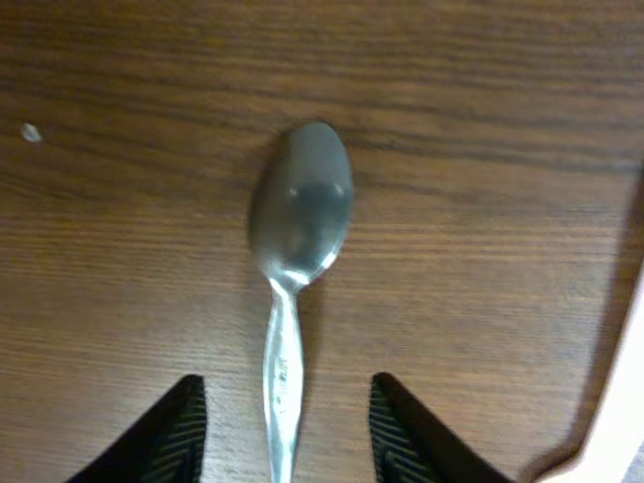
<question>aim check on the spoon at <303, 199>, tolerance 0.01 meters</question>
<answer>no</answer>
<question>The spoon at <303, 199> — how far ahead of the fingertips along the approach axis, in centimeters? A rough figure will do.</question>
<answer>I'd say 4 centimeters.</answer>
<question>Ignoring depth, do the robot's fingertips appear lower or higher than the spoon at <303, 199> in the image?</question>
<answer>In the image, the robot's fingertips appear lower than the spoon at <303, 199>.</answer>
